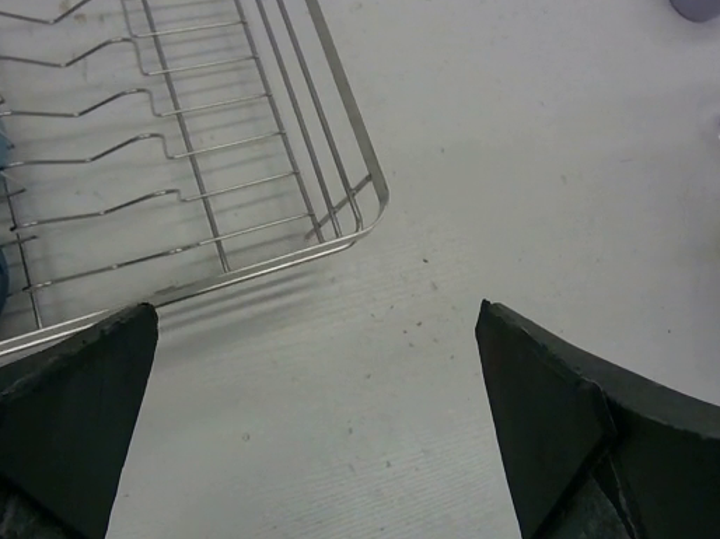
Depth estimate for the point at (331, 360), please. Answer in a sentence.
In this image, the depth of the point at (331, 360) is roughly 35.6 cm.
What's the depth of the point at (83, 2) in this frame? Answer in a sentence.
From the viewpoint of this photo, the point at (83, 2) is 37.4 cm away.
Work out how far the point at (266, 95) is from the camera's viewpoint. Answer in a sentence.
The photo places the point at (266, 95) at a depth of 38.8 cm.
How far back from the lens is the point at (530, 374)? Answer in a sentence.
Along the camera's viewing axis, the point at (530, 374) is 11.3 cm out.
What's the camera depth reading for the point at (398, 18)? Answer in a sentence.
Relative to the camera, the point at (398, 18) sits at a depth of 43.1 cm.
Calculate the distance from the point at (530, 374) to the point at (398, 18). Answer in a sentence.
As the crow flies, the point at (530, 374) to the point at (398, 18) is 38.8 cm.
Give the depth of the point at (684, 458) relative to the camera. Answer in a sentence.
From where the picture was taken, the point at (684, 458) is about 6.7 cm away.
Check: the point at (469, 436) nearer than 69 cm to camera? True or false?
True
